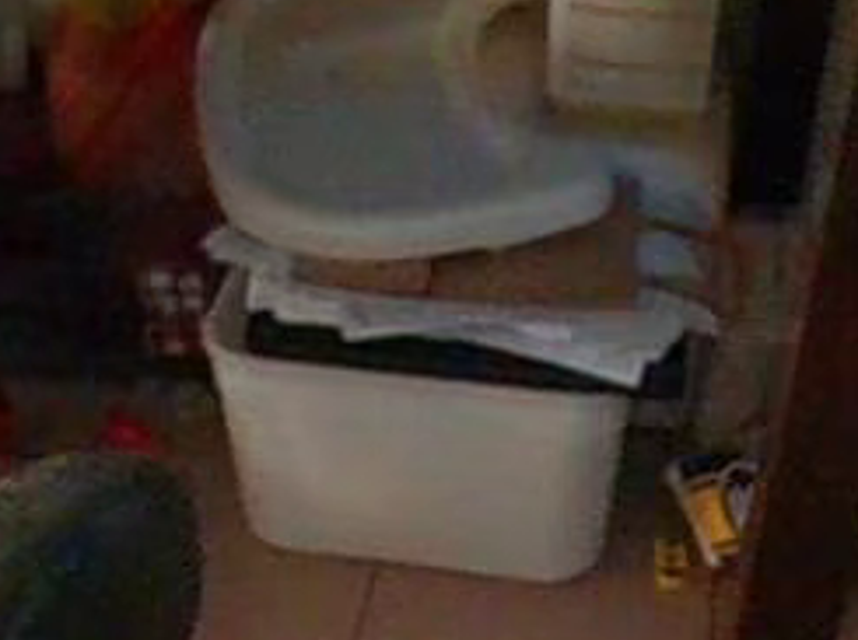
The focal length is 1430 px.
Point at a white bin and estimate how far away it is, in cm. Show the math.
Position in the image: (453, 473)
Endpoints: (223, 399), (607, 519)
Span in the image = sqrt((607 - 223)^2 + (519 - 399)^2) = 402 px
Physical span: about 29.3 cm
Depth = focal length * physical span / span in the image = 1430 * 29.3 / 402 = 104.2 cm
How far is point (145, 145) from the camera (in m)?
1.138
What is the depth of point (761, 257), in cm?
108.2
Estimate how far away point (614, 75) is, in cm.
110.4
